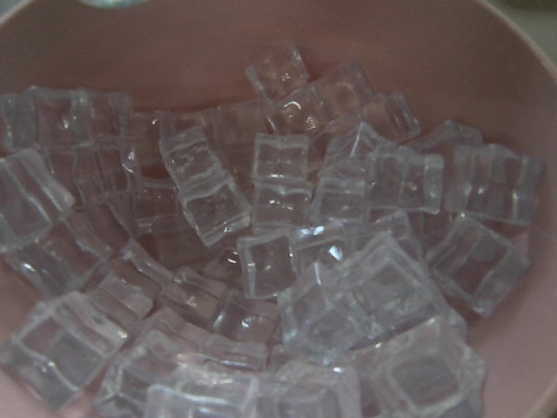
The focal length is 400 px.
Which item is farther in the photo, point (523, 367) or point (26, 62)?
point (26, 62)

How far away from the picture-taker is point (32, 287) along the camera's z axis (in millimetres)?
147

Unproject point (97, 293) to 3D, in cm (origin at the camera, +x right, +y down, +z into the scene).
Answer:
(-7.0, 3.2, 15.6)

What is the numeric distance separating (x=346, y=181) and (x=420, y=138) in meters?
0.046

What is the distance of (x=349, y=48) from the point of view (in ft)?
0.639

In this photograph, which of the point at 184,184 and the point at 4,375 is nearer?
the point at 4,375

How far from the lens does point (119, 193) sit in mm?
184

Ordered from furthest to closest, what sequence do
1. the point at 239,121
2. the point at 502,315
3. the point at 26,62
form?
the point at 239,121
the point at 26,62
the point at 502,315

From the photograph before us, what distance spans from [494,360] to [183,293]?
124 millimetres

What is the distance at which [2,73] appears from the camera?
0.161 meters

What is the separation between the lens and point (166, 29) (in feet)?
0.622

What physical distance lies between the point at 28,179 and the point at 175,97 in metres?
0.083

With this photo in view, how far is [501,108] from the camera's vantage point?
167 millimetres

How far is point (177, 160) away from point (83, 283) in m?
0.064

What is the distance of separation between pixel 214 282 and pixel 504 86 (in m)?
0.147

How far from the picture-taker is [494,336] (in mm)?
137

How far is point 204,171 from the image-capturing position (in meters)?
0.181

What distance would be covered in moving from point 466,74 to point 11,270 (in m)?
0.195

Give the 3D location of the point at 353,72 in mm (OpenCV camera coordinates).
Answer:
(36, -67, 196)

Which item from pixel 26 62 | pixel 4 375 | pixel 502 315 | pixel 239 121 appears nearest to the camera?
pixel 4 375

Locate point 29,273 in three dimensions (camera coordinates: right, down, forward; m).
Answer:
(-0.091, 0.023, 0.147)

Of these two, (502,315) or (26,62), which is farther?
(26,62)

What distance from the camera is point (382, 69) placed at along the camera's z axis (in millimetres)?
191
